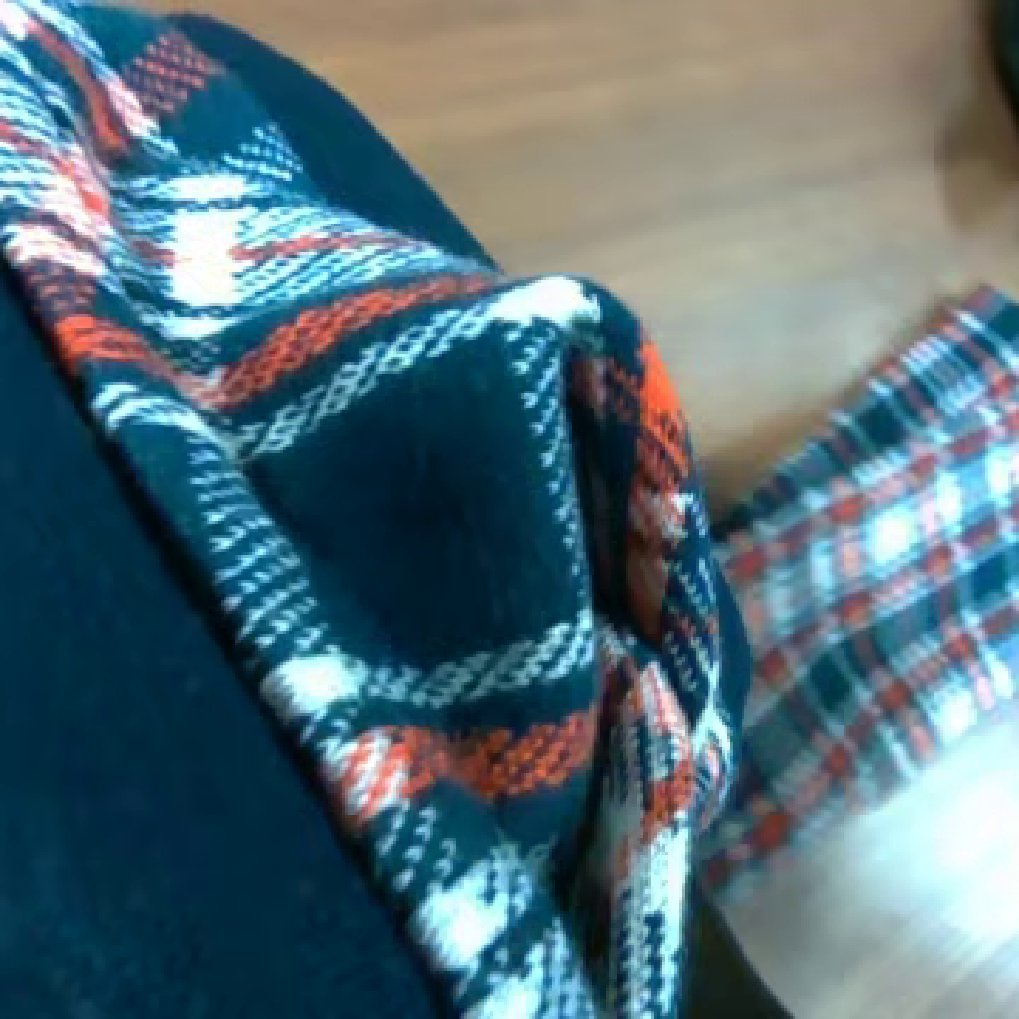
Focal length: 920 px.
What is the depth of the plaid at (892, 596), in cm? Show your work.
True size: about 12.1 cm
Edge pixels: (790, 459), (982, 715)
Apparent size = sqrt((982 - 790)^2 + (715 - 459)^2) = 320 px
Distance = focal length * true size / apparent size = 920 * 12.1 / 320 = 34.8 cm
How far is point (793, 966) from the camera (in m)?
0.318
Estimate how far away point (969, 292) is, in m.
0.415
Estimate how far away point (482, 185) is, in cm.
32.7
